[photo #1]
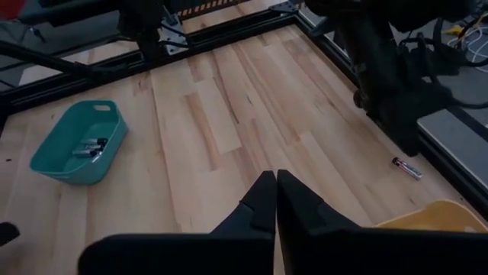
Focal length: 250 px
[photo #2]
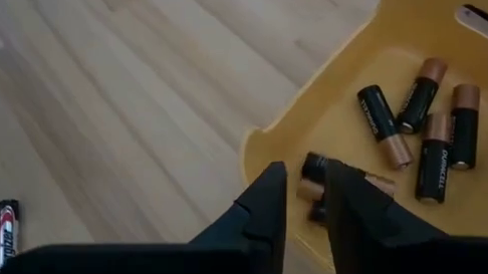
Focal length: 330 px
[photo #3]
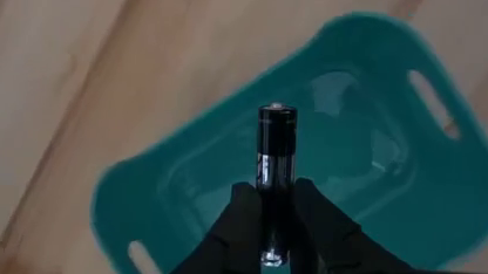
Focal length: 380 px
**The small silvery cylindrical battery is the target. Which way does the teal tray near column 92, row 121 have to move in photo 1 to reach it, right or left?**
Right

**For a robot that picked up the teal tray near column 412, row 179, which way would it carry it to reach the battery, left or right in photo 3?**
Left

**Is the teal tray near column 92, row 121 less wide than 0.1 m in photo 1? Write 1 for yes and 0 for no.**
0

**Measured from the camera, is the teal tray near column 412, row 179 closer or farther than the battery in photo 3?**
Farther

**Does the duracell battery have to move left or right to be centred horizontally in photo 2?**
Left

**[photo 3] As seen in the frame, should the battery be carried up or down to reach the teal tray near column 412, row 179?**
Down

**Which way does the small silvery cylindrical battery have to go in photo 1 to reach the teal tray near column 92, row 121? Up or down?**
Up

